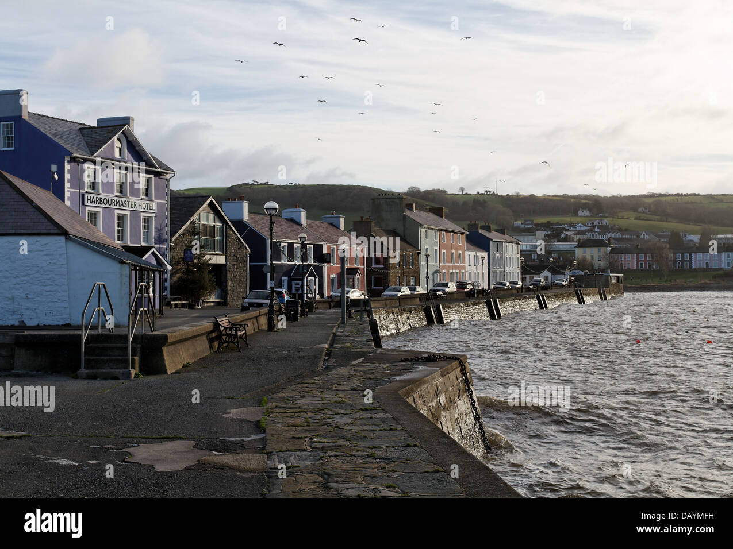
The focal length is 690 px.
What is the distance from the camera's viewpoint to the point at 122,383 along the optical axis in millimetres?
12837

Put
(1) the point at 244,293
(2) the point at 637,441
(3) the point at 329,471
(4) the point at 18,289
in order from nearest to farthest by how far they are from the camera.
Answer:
(3) the point at 329,471, (2) the point at 637,441, (4) the point at 18,289, (1) the point at 244,293

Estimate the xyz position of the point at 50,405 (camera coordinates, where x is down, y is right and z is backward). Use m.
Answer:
(1.96, -4.71, -10.32)

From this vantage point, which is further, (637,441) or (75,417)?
(637,441)

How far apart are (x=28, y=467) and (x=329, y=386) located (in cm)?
583

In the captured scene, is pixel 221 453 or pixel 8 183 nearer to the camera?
pixel 221 453

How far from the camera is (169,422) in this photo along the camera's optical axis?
934cm

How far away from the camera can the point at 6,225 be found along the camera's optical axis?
2082 cm

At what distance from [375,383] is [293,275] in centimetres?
4454

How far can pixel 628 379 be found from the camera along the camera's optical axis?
987 inches

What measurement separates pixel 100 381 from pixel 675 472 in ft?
36.2

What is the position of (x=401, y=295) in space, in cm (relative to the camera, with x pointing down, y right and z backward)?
(182, 304, -5986)

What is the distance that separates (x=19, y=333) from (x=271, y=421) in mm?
8083

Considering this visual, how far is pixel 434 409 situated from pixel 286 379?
3.01m

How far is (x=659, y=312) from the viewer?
75.1 m

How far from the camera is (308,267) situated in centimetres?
5846

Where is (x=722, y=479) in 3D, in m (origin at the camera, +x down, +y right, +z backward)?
(3.75, 6.51, -12.60)

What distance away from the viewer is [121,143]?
4137 cm

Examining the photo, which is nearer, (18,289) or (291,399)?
(291,399)

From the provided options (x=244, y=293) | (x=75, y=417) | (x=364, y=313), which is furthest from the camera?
(x=244, y=293)

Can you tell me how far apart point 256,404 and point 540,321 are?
171 ft

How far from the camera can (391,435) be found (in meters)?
8.28

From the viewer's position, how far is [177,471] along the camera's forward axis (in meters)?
6.78
